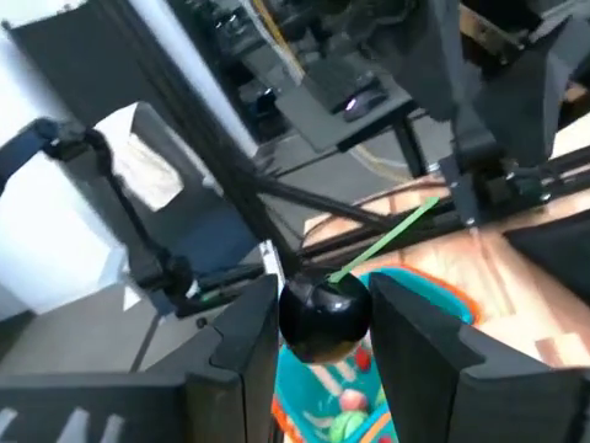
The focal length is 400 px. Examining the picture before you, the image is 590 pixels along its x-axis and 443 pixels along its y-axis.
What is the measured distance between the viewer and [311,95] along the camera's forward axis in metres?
1.358

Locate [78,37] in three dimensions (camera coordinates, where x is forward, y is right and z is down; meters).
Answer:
(2.833, -1.569, -1.328)

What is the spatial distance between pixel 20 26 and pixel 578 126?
3215 millimetres

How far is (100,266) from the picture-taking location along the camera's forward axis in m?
3.305

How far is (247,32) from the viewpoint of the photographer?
3.699m

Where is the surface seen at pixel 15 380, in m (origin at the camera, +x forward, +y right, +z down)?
(0.035, -0.025, 0.014)

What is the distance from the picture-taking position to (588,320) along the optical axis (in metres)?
0.439

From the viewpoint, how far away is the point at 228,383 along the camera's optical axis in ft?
0.177

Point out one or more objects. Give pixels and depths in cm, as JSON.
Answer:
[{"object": "dark round toy fruit", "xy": [322, 316], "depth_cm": 9.5}]

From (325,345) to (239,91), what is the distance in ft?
13.133

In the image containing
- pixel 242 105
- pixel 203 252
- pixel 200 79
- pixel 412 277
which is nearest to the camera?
pixel 412 277

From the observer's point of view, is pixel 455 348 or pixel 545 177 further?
pixel 545 177

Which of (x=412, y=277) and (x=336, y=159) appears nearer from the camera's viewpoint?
(x=412, y=277)

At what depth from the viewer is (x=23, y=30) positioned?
102.63 inches

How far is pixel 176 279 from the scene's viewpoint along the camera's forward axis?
2.529 feet

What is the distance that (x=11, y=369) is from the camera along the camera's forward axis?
3009 mm

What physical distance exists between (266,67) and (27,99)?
2.051m

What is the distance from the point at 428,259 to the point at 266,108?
139.82 inches
